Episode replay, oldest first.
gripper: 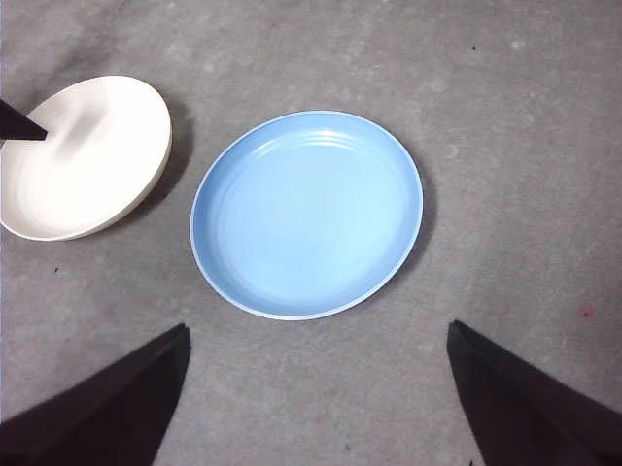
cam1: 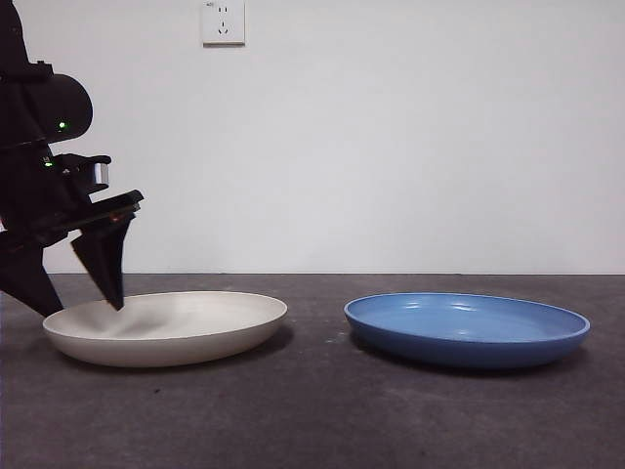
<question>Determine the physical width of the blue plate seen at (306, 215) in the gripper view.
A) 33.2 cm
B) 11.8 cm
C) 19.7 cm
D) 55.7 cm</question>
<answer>C) 19.7 cm</answer>
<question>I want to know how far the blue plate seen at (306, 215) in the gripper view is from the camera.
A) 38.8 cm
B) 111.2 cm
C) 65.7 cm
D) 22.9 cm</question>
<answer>A) 38.8 cm</answer>
